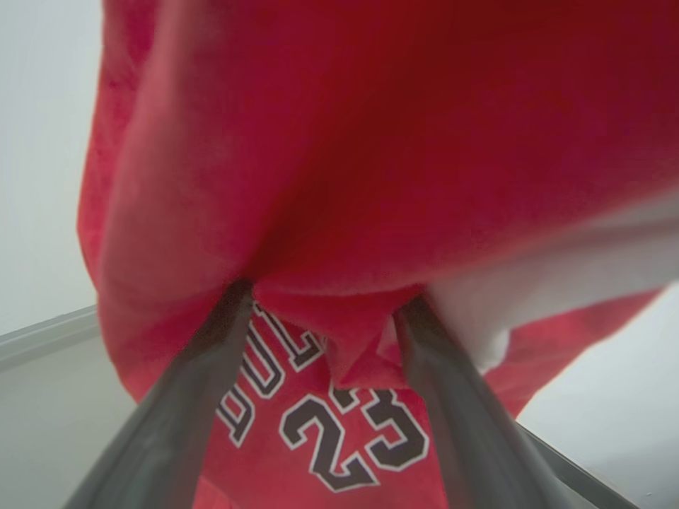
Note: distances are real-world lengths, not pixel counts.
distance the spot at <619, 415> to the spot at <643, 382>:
6.7 centimeters
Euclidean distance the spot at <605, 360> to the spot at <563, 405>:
11.1 centimeters
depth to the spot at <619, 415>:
48.4 centimeters
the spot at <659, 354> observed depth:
43.8 centimeters
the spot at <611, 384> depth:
48.6 centimeters
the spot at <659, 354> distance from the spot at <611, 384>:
8.1 centimeters
